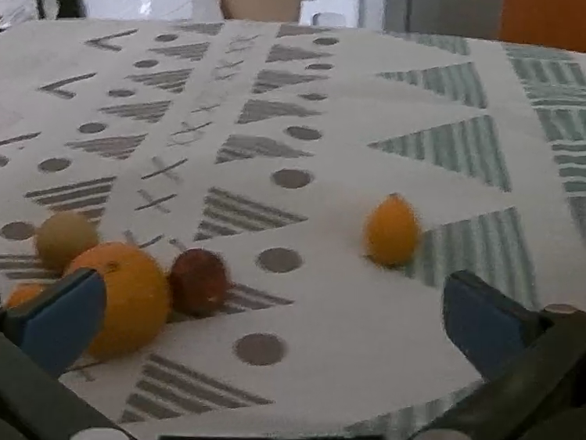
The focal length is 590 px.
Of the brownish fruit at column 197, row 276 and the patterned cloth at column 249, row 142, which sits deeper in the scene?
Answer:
the patterned cloth
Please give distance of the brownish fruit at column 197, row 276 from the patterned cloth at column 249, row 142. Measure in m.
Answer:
approximately 0.108 m
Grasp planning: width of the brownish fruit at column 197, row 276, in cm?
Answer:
approximately 2.3 cm
